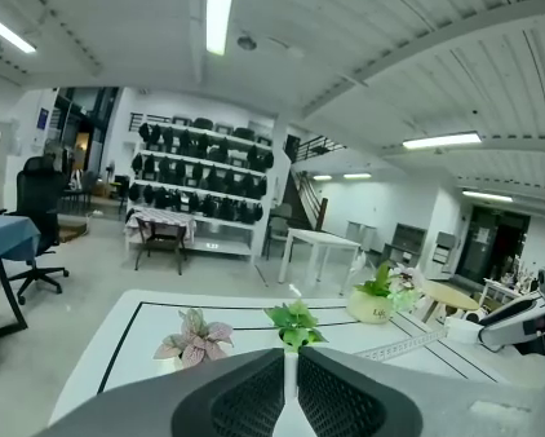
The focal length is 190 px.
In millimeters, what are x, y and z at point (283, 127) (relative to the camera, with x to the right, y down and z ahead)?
(181, -1683, 3505)

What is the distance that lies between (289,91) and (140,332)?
362.8 centimetres

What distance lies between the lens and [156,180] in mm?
2712

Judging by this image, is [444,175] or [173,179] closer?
[173,179]

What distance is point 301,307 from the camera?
299mm

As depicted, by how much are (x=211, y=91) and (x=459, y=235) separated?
22.836ft

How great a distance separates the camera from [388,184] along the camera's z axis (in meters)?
4.902

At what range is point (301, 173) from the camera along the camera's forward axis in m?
6.060

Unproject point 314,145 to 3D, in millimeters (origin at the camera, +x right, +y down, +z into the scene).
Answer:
(1299, -2356, 6068)

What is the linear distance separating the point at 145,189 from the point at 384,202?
5405 millimetres

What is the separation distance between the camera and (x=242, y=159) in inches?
122.49

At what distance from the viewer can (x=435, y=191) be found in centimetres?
373.1

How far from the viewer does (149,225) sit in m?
2.504

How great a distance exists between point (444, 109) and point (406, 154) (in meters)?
1.671

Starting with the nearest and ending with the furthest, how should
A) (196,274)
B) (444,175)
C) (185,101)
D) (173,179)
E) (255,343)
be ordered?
1. (255,343)
2. (196,274)
3. (173,179)
4. (444,175)
5. (185,101)

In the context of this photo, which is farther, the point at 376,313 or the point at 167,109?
the point at 167,109

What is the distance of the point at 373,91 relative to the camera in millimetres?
2343

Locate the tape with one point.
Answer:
[408,344]
